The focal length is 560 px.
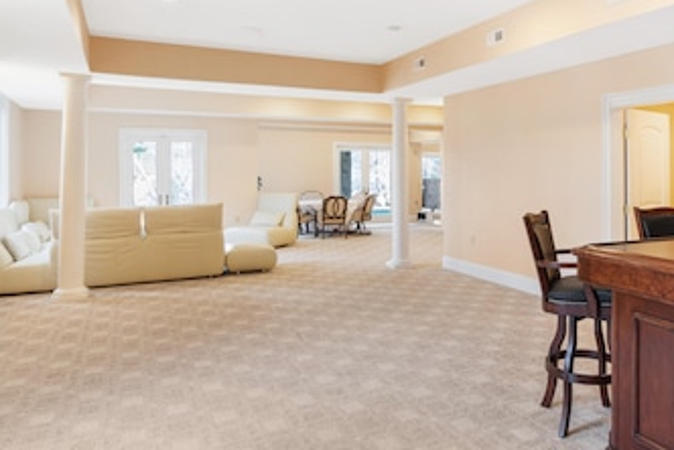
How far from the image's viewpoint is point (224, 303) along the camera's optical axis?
6.38 meters

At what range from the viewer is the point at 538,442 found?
2.81 meters

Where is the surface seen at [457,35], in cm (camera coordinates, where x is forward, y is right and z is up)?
(564, 130, 202)

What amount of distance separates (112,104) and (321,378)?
789 cm

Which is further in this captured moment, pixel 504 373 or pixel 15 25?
pixel 15 25

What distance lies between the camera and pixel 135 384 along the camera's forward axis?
4137mm

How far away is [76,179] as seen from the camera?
694cm

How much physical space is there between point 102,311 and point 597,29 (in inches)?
213

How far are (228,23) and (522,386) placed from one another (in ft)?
14.6

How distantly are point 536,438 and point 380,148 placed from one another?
11735mm

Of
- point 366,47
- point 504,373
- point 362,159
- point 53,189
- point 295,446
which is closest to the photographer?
point 295,446

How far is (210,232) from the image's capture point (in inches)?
304

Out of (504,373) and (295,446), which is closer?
(295,446)

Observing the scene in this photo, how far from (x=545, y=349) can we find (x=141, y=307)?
418 cm

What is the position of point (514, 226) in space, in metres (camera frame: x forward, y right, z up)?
(6.37, 2.13, -0.01)

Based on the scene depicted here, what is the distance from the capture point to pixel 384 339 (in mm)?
4740

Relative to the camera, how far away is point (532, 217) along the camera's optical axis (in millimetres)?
3165

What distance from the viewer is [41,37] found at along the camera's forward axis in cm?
502

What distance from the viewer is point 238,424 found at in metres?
3.36

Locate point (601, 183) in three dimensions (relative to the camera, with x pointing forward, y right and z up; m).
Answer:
(5.06, 2.61, 0.40)

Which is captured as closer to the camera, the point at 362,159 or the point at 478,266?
the point at 478,266

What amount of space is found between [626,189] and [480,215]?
2.35 metres

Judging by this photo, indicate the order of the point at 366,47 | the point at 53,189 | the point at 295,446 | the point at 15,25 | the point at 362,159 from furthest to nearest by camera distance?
the point at 362,159
the point at 53,189
the point at 366,47
the point at 15,25
the point at 295,446
